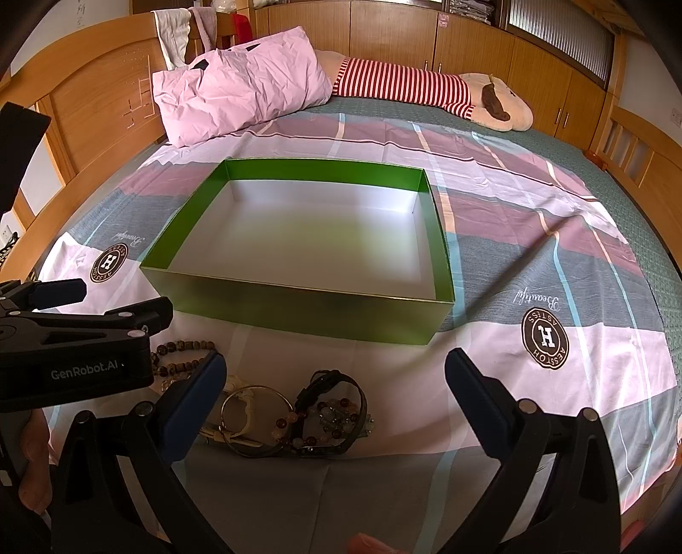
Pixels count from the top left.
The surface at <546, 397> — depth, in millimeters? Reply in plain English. Looking through the camera, the surface at <546, 397> is about 186 mm away.
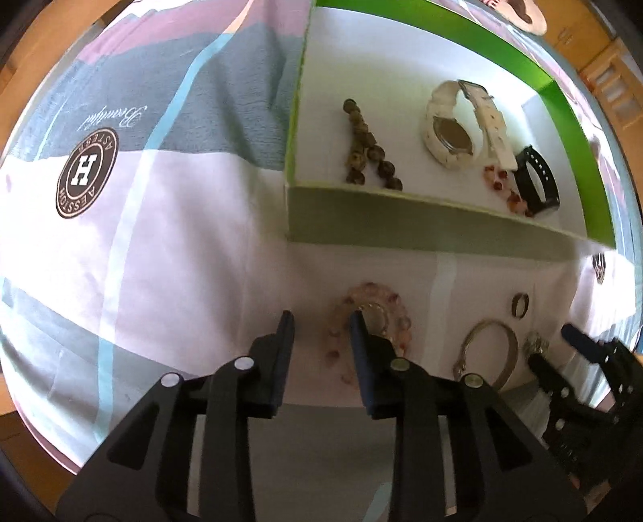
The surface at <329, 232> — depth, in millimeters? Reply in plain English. Looking through the camera, the surface at <329, 232> is about 110 mm away.
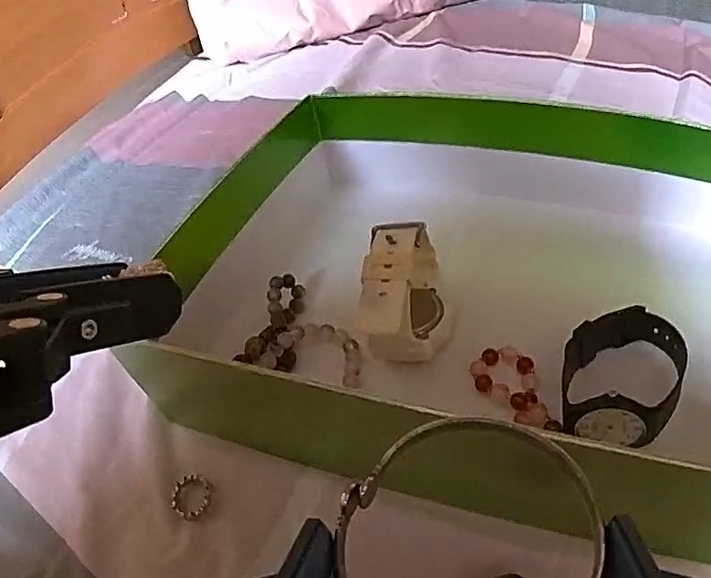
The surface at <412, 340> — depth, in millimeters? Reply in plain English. Looking through the camera, the surface at <412, 340> is about 232 mm away.
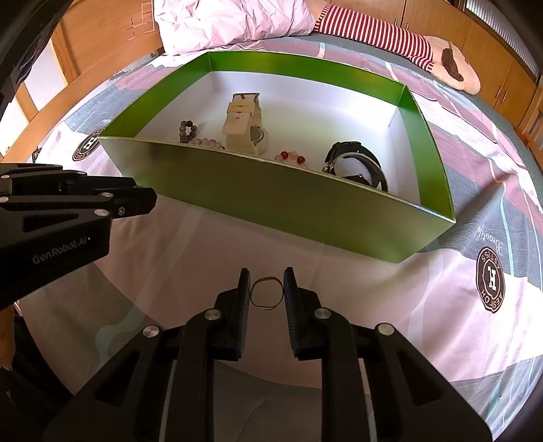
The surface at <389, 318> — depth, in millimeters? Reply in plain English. Looking through the camera, the surface at <389, 318> is about 127 mm away.
